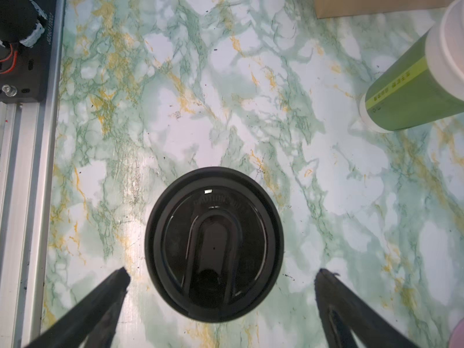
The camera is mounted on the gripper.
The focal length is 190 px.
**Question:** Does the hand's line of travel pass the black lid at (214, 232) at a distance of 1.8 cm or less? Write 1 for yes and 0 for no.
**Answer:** 1

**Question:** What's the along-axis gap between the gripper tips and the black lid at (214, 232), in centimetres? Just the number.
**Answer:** 2.3

